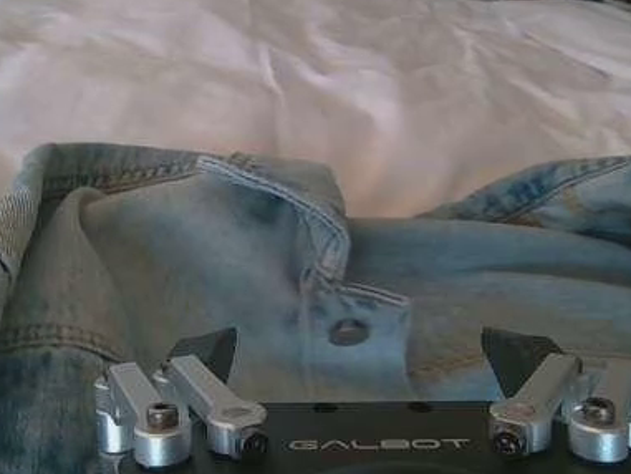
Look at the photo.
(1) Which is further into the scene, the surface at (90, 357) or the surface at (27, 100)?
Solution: surface at (27, 100)
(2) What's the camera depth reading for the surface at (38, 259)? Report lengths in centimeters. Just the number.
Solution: 21.5
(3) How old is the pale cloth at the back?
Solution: The photo can't show its age
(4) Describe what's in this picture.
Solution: A faded blue denim garment lies on a pale, wrinkled cloth, with a black and silver gripper marked GALBOT in front of it.
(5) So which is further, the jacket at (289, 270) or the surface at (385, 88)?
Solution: surface at (385, 88)
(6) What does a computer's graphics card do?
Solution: It processes and produces the images shown on the screen.
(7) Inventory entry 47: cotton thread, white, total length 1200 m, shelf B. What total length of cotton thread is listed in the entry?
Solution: 1200 m
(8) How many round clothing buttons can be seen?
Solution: One
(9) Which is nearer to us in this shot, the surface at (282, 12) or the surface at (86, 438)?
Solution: surface at (86, 438)
